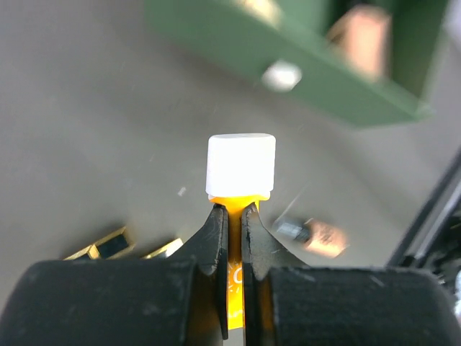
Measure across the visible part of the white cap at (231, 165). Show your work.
Actual size ≈ 3.2 cm
Endpoints: (207, 165), (274, 165)
Size in pixels = 274 − 207 = 67 px
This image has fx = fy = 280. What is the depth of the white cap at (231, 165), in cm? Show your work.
Distance = focal length × actual size / size in pixels = 280 × 3.2 / 67 = 13.4 cm
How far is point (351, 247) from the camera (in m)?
0.40
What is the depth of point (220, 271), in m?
0.07
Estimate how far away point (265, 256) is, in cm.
8.0
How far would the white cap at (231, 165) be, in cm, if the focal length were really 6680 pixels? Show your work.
Distance = focal length × actual size / size in pixels = 6680 × 3.2 / 67 = 319.0 cm
